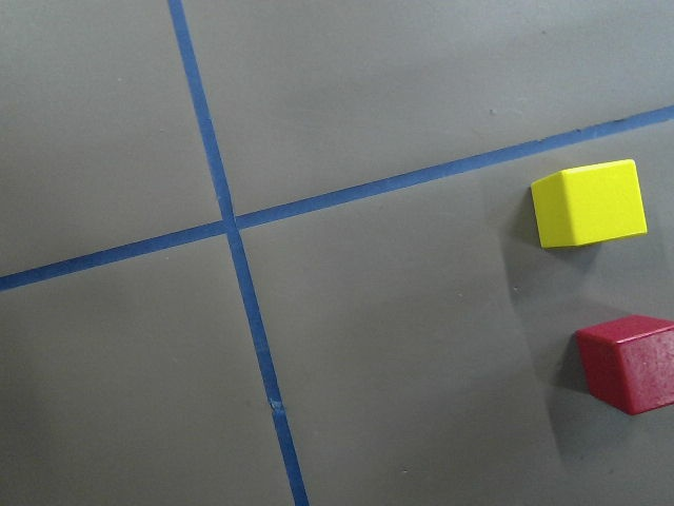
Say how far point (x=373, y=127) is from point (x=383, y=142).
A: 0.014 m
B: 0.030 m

A

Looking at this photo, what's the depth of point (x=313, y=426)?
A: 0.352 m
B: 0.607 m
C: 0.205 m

A

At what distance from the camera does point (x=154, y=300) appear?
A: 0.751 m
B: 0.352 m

B

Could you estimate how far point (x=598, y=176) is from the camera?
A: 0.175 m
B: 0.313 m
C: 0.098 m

B

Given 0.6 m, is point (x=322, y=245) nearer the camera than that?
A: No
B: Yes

B

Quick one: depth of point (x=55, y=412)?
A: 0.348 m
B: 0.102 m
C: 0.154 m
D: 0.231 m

A

